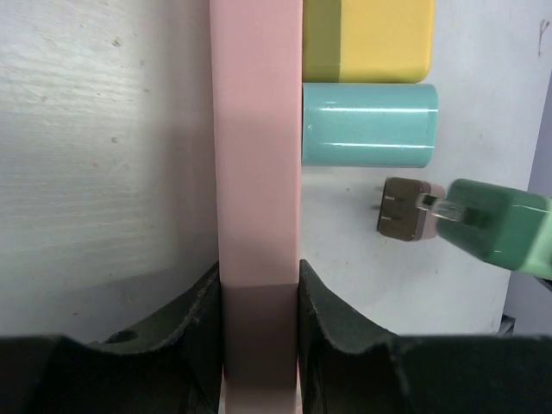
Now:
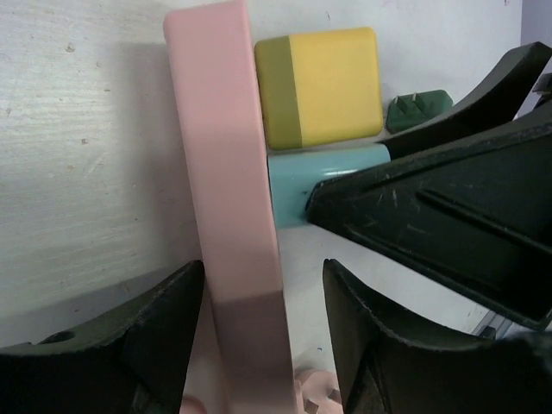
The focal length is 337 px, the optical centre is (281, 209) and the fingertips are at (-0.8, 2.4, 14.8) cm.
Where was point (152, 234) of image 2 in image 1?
[163, 240]
